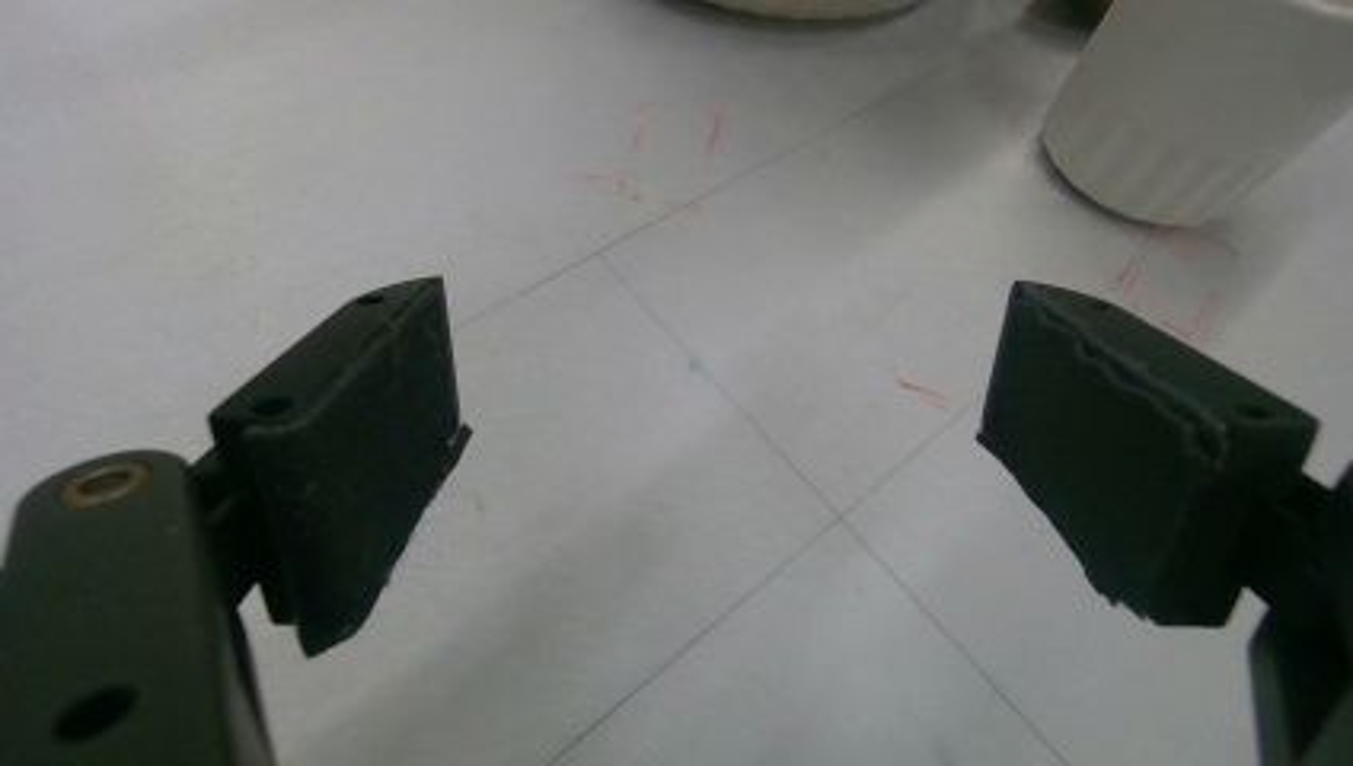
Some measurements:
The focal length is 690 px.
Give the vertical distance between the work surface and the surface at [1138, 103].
around 0.036 meters
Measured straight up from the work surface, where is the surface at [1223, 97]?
around 0.047 meters
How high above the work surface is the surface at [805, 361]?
around 0.000 meters
